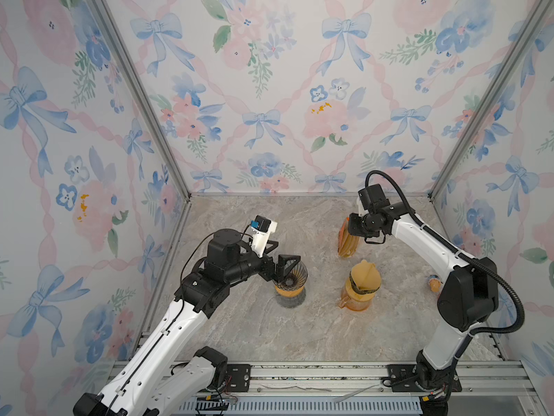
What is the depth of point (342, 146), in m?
1.091
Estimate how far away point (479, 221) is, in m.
0.982
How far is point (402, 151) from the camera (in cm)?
112.2
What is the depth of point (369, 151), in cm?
111.7
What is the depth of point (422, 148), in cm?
110.4
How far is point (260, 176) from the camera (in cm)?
121.2
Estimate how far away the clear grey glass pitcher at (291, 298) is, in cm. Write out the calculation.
Opposite edges: (277, 300), (305, 296)
True size: about 9.6 cm
Size in pixels = sqrt((305 - 277)^2 + (300 - 296)^2) = 28 px
Focal length: about 260 px
Depth = focal length * true size / size in pixels = 260 * 9.6 / 28 = 89.1 cm
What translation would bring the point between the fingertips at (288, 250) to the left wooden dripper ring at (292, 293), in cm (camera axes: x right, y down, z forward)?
1.1, 14.8, 11.8
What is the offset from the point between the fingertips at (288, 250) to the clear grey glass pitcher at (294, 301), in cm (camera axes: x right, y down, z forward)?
1.6, 18.8, 16.5
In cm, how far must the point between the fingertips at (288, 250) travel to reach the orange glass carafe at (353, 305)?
36.4
